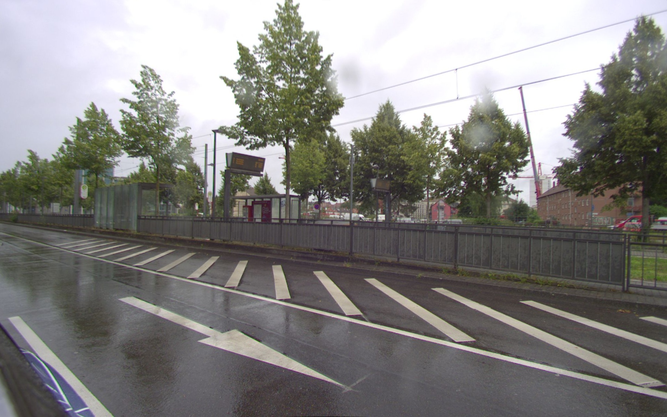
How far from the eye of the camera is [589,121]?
23971 millimetres

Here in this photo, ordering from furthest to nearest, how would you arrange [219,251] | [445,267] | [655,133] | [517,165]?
[517,165], [655,133], [219,251], [445,267]

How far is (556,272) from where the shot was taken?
6395 millimetres

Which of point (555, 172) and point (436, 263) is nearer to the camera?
point (436, 263)

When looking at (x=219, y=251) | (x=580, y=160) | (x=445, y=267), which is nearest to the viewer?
(x=445, y=267)

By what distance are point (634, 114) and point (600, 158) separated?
169 inches

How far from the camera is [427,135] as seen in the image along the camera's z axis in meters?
20.5

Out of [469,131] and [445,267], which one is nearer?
[445,267]

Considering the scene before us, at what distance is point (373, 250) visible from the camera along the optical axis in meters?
8.92

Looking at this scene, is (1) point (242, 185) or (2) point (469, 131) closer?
(2) point (469, 131)

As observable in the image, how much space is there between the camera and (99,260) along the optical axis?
11314mm

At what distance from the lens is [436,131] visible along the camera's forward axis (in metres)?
20.1

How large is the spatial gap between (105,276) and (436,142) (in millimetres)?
17569

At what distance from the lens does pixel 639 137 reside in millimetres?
20633

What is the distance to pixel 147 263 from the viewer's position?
34.8 ft

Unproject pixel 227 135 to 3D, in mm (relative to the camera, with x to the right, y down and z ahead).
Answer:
(-3612, -2515, 12446)

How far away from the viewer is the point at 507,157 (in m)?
31.3

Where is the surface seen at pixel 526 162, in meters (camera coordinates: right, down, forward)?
(16.58, -3.64, 29.04)

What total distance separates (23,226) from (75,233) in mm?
18366

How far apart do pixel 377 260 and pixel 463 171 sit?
23.8m

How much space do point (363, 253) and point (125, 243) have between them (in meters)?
14.4

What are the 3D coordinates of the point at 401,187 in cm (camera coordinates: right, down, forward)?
(736, -195, 3482)

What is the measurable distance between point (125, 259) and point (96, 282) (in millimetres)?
4258
